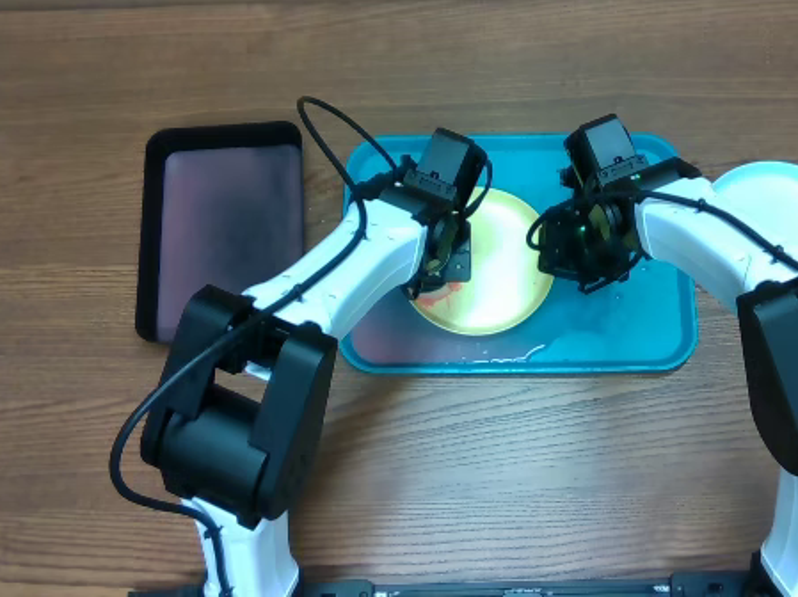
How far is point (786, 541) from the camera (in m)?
0.638
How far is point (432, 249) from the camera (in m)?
0.687
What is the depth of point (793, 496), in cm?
59.0
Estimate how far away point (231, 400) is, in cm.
50.5
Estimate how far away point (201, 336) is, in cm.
48.1
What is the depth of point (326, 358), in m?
0.474
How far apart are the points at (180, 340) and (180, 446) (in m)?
0.065
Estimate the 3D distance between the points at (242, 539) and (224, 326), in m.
0.162
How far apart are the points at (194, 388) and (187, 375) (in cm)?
0.9
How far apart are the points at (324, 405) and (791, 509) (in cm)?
35.5
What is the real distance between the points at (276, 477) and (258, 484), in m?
0.016
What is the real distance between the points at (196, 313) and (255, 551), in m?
0.194
